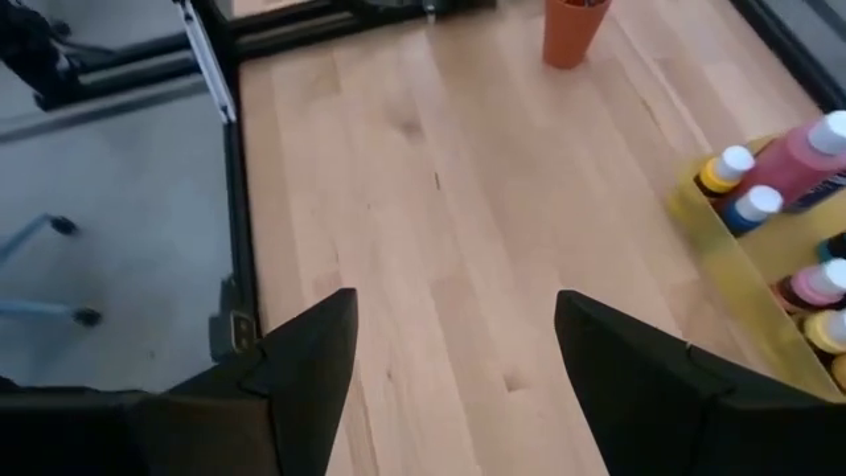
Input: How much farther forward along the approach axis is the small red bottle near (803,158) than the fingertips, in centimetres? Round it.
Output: About 26cm along the axis.
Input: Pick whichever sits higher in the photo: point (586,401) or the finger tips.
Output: The finger tips are higher in the photo.
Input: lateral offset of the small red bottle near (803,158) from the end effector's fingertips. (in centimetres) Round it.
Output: About 31cm right.
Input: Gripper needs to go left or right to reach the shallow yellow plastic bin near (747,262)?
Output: For the shallow yellow plastic bin near (747,262), it's right.
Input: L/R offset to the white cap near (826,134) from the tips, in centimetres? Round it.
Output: Close to 31cm right.
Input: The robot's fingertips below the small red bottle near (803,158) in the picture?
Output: Yes.
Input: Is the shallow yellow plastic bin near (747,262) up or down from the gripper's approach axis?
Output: In the gripper's frame, the vertical direction toward the shallow yellow plastic bin near (747,262) is down.
